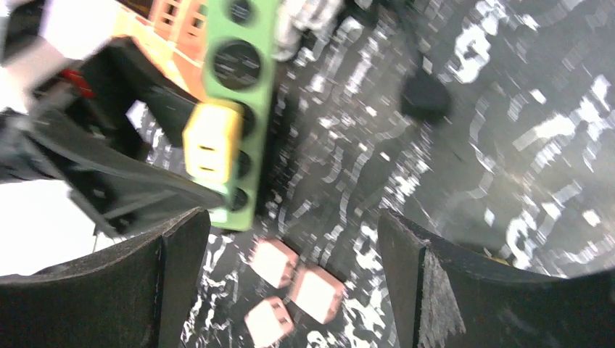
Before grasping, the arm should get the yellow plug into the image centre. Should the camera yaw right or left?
left
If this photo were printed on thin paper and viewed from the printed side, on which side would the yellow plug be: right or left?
left
